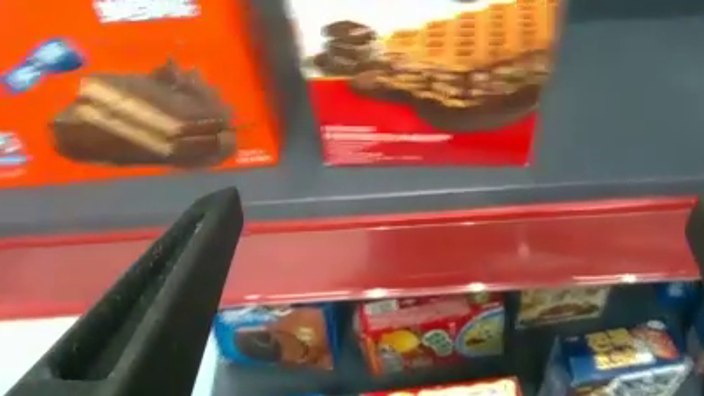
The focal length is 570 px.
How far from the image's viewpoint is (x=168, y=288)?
0.318ft

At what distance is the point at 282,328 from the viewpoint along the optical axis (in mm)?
613

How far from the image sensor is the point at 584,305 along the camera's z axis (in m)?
0.623

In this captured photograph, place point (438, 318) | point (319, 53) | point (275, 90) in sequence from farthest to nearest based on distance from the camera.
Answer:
point (438, 318) → point (275, 90) → point (319, 53)

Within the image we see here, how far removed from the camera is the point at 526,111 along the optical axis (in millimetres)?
242

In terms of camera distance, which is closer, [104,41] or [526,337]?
[104,41]

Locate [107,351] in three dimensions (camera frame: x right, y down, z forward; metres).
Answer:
(-0.036, 0.023, 0.089)

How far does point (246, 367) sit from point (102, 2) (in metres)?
0.512

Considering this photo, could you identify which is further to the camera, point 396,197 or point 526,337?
point 526,337

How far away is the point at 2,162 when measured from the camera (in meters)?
0.289

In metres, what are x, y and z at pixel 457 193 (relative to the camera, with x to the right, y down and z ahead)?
(0.050, -0.002, 0.262)

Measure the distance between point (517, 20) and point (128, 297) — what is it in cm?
17.1

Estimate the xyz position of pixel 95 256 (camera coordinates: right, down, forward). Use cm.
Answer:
(-11.9, 2.8, 28.2)

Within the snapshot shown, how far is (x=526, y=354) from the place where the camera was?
2.033 feet

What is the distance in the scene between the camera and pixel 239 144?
277 mm

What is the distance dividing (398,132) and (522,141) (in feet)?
0.186

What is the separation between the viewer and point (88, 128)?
0.272 metres

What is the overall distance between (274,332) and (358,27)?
1.492 feet

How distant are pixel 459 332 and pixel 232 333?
0.813 feet

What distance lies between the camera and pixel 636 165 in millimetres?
262

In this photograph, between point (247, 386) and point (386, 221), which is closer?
point (386, 221)

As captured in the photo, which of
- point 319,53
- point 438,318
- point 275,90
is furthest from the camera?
point 438,318

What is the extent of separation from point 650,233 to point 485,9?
13.1 cm
